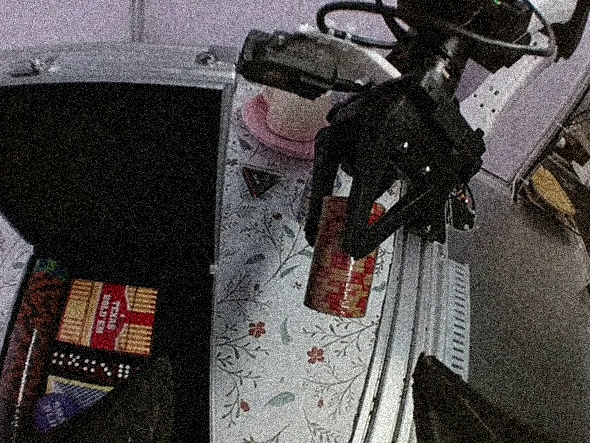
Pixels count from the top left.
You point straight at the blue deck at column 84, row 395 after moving 16.7 cm left and 12.3 cm down.
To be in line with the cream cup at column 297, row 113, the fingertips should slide 0.6 cm right.
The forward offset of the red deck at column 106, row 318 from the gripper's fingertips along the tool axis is 11.1 cm.
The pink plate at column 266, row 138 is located 43.3 cm from the end effector's fingertips.
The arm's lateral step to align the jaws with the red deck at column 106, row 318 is 16.5 cm left.
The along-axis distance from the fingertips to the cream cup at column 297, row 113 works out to 43.5 cm.
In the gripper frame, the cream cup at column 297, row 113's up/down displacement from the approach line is 3.0 cm up.
